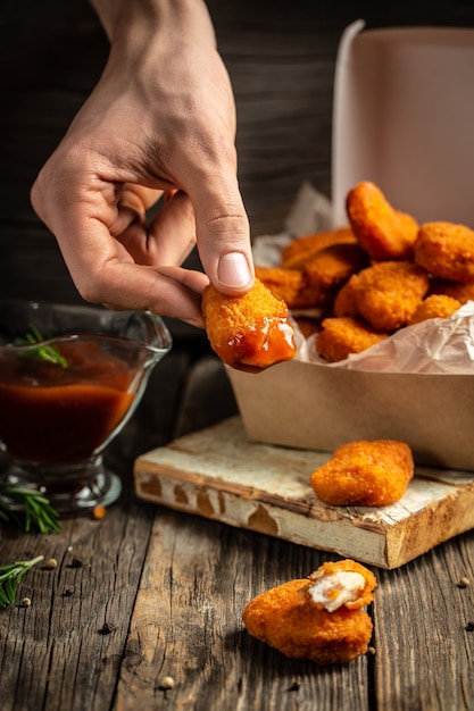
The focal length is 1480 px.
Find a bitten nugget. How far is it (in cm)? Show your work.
Position in the image: (316, 615)
Endpoints: (247, 629), (371, 600)
Span in the image = √((371 - 247)² + (629 - 600)²) = 127 px
Real span ≈ 4.6 cm
Depth = focal length × real span / span in the image = 1480 × 4.6 / 127 = 53.6 cm
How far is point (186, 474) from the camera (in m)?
0.652
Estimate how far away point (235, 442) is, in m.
0.694
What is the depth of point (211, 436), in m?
0.702
